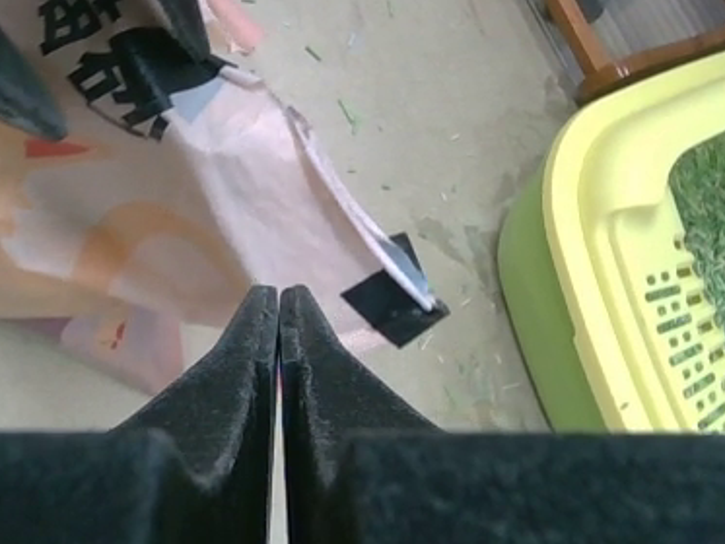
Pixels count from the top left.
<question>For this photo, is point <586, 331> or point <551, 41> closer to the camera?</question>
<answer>Point <586, 331>.</answer>
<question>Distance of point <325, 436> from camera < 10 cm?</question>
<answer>yes</answer>
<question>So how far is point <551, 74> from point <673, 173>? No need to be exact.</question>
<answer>Estimated: 10 cm.</answer>
